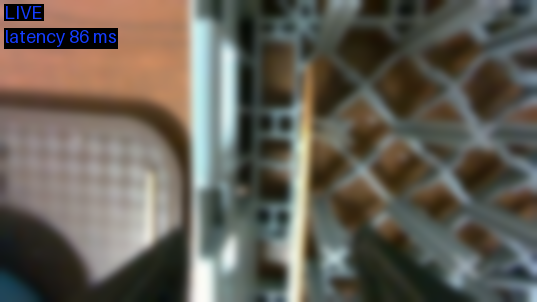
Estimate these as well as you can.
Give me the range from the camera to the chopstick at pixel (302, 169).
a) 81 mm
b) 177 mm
b
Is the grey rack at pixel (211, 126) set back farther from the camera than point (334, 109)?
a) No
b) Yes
a
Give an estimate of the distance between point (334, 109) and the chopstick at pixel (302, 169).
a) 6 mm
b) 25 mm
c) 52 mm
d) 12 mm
c
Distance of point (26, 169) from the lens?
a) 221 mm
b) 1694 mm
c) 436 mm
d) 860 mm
a
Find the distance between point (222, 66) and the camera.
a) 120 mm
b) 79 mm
a
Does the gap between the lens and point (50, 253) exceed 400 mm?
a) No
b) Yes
a
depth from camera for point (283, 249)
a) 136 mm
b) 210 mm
b
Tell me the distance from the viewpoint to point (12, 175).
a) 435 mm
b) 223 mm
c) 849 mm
b
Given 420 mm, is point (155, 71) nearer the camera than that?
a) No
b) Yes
b
